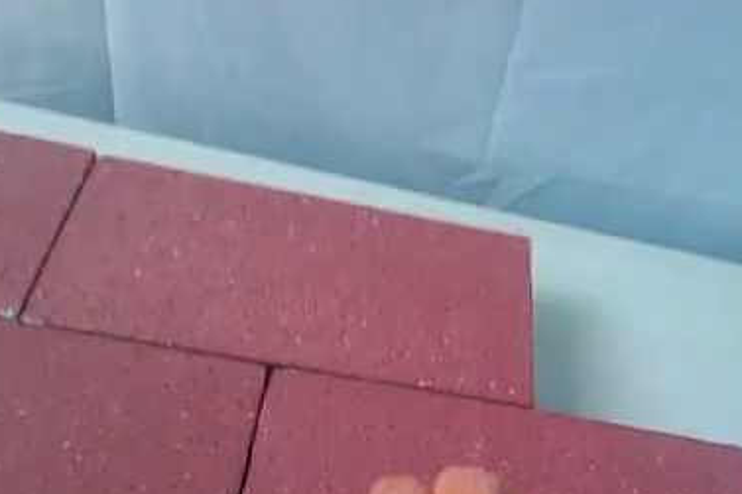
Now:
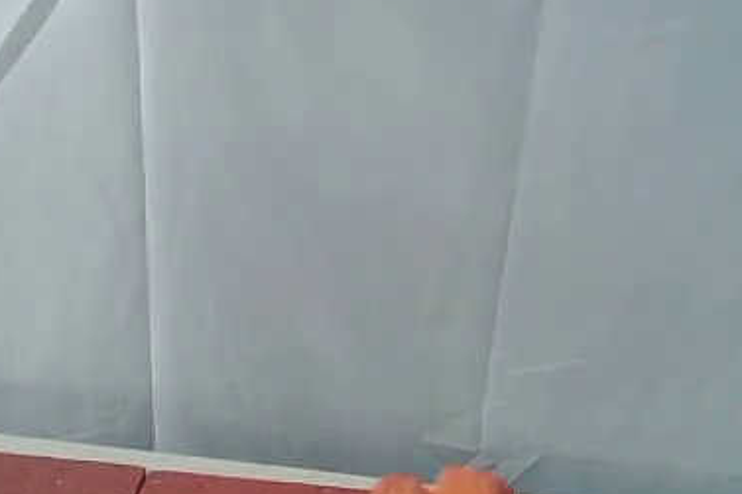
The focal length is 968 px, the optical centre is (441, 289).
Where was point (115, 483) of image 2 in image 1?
[57, 166]
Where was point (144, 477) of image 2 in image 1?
[93, 162]
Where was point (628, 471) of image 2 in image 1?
[647, 200]
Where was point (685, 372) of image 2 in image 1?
[737, 98]
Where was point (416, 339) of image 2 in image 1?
[424, 25]
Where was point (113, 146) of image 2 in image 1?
out of view
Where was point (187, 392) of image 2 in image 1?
[149, 59]
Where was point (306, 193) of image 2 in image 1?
out of view
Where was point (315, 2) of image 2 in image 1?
out of view
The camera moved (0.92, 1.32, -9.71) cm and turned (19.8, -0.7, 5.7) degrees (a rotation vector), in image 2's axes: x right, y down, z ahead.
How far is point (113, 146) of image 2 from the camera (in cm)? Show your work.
In image 1: out of view, so can't triangulate
Depth ≈ 64.4 cm
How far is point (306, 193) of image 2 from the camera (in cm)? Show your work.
In image 1: out of view, so can't triangulate
Depth ≈ 64.5 cm
